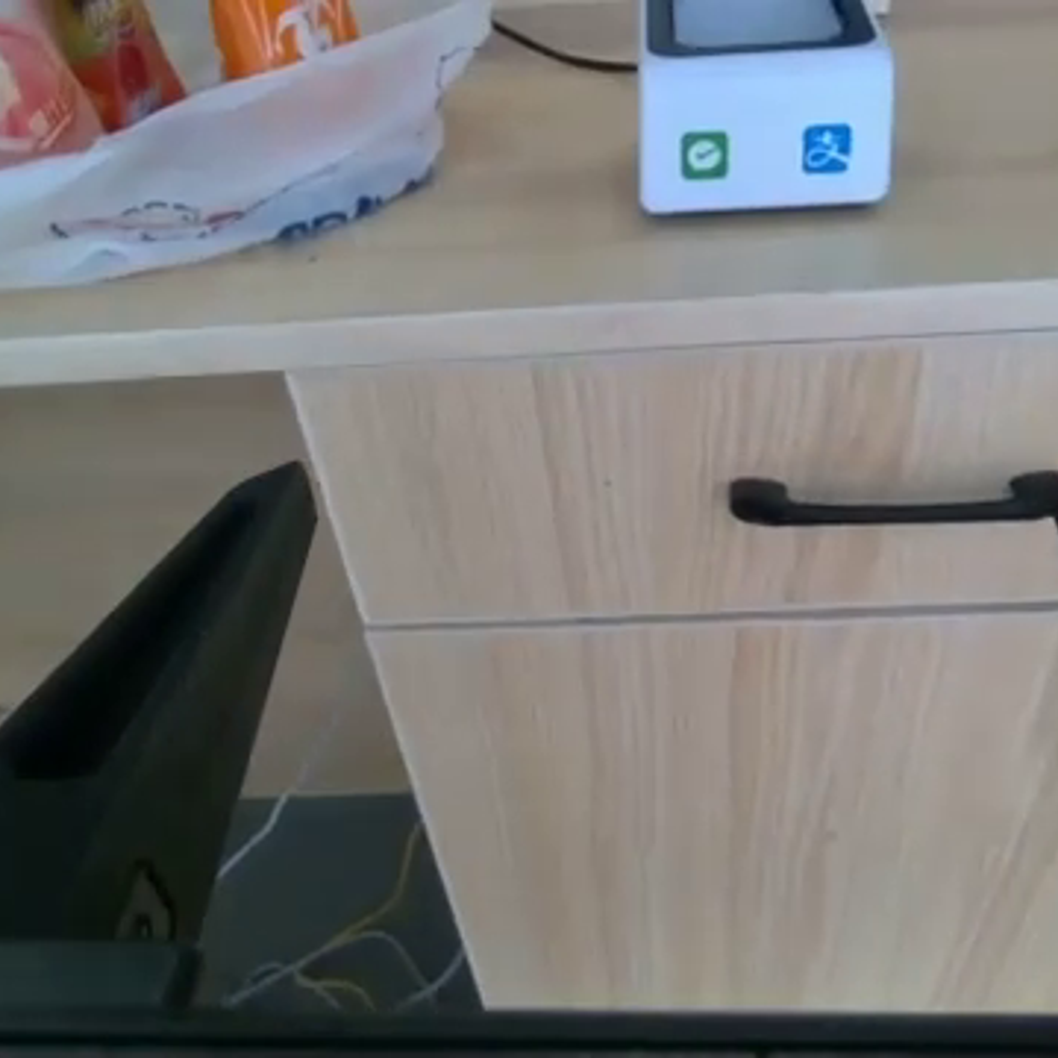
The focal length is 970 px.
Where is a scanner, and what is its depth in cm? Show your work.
Location: (759, 148)
Edges: (639, 108), (894, 108)
Apparent span = 894 - 639 = 255 px
True span ≈ 9.5 cm
Distance = focal length × true span / apparent span = 970 × 9.5 / 255 = 36.1 cm
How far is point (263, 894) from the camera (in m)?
1.211
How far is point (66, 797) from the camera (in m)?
0.072
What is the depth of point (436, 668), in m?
0.460
